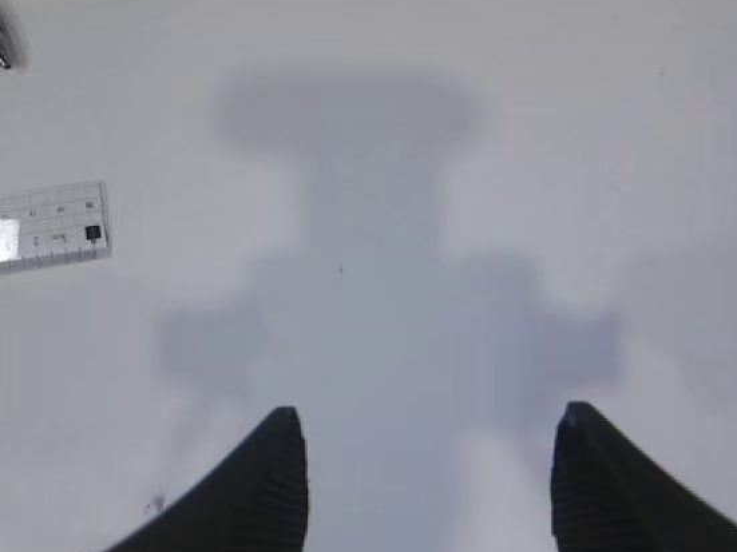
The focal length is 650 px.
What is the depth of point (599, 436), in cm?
10.2
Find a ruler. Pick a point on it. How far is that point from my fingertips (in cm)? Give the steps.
Where the fingertips would meet: pixel (424, 424), depth ~ 12.1 cm
Ruler: pixel (55, 225), depth ~ 24.5 cm
Ahead = object depth - fingertip depth = 24.5 - 12.1 = 12.4 cm
Right of the fingertips ~ -13.8 cm
Down from the fingertips ~ -4.8 cm
Total distance = sqrt(ahead**2 + right**2 + down**2) = sqrt(12.4**2 + (-13.8)**2 + (-4.8)**2) = 19.2 cm
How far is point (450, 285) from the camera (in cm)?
23.5
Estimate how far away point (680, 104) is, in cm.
23.7
